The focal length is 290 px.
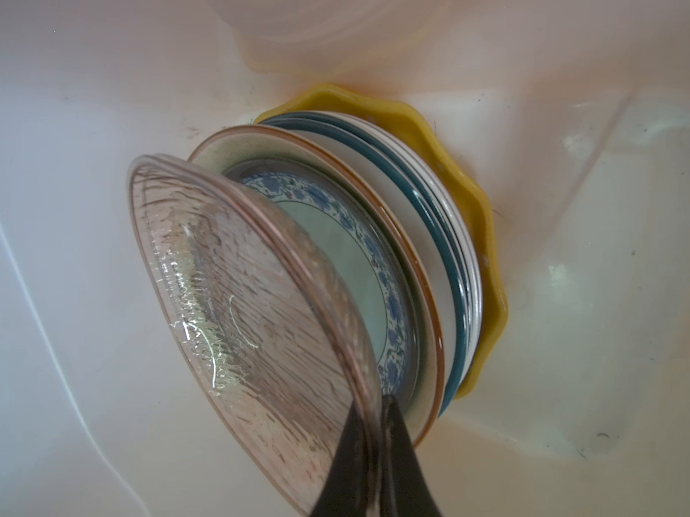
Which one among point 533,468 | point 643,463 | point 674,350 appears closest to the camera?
point 674,350

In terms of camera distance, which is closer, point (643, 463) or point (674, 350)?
point (674, 350)

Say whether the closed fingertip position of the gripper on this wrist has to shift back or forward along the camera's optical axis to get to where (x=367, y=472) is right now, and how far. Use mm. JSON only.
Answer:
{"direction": "back", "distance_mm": 25}

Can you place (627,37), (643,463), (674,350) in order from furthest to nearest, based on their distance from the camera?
(643,463)
(674,350)
(627,37)

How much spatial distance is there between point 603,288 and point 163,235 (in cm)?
22.2

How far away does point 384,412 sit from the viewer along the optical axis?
83 mm

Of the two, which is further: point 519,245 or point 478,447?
point 478,447

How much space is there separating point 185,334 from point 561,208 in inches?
8.43

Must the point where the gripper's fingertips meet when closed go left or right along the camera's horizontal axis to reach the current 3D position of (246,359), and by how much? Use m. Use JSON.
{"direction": "left", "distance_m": 0.064}

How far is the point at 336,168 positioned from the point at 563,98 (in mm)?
104

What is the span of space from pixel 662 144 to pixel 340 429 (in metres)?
0.177

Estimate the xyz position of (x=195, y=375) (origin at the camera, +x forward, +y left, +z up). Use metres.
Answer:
(0.187, 0.088, -0.065)

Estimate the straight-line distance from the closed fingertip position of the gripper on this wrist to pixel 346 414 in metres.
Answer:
0.036

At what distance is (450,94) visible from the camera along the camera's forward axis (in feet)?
0.461

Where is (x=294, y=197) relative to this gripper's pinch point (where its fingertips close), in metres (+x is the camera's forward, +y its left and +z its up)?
(0.045, 0.032, 0.075)

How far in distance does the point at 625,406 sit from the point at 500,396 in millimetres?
61

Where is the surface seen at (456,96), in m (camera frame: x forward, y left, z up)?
(0.139, -0.057, 0.077)

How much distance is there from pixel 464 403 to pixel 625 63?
0.192 meters

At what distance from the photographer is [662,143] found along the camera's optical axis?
103mm

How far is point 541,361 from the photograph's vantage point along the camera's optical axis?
156 mm

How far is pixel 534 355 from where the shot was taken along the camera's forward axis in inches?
6.18

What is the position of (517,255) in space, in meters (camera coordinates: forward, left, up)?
(0.146, -0.092, 0.002)

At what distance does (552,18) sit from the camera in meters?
0.110

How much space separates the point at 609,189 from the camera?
0.117 meters

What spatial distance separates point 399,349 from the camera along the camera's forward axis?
0.135 meters

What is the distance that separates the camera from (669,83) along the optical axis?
3.81 inches

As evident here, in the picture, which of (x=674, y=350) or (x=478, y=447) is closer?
(x=674, y=350)
